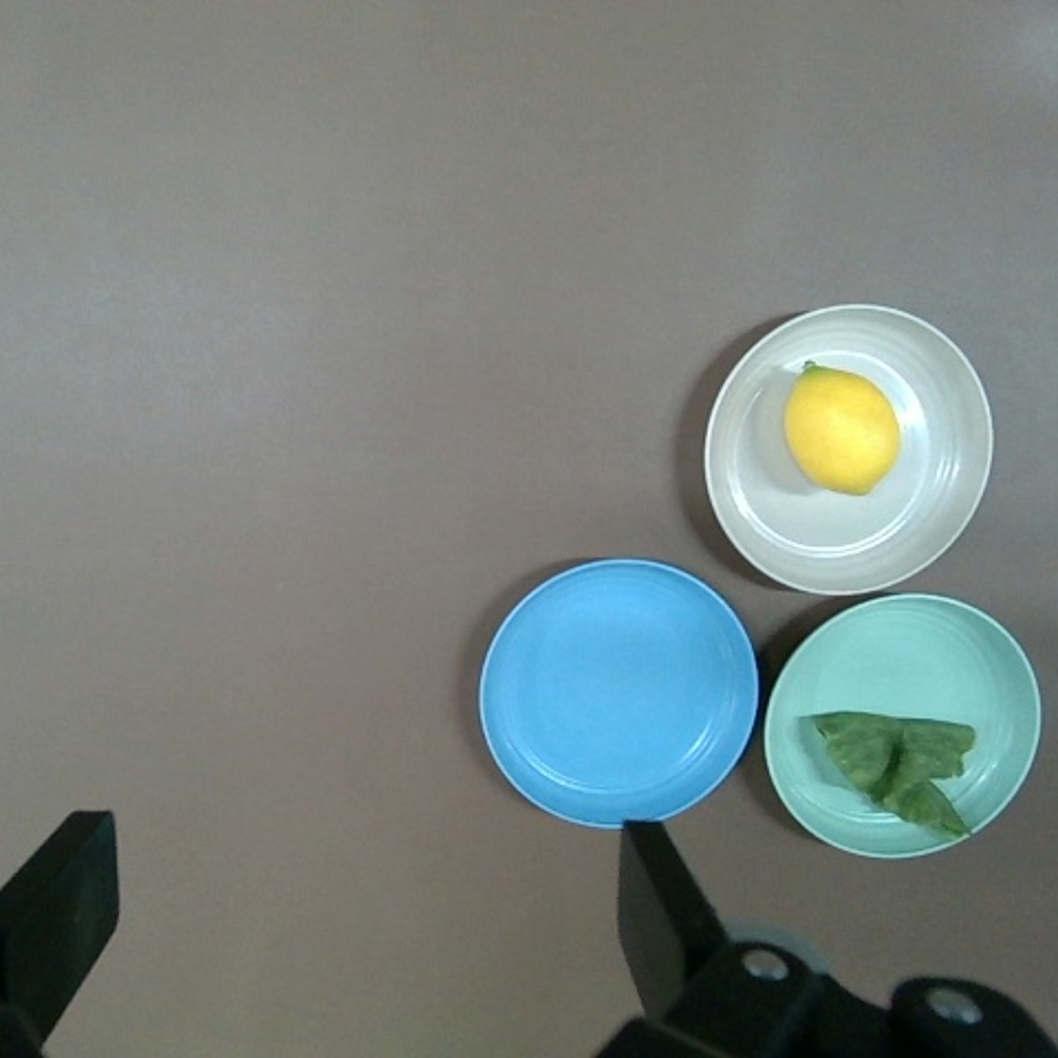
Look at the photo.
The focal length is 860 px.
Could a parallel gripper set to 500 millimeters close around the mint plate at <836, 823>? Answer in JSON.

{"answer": true}

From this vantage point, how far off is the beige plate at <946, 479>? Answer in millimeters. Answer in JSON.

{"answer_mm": 590}

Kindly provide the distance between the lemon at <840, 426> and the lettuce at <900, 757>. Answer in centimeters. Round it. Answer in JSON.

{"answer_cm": 26}

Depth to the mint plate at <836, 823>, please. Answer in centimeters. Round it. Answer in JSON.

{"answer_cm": 62}

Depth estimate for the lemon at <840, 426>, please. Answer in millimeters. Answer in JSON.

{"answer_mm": 537}

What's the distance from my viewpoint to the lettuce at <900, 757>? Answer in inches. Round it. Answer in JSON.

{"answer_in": 24}

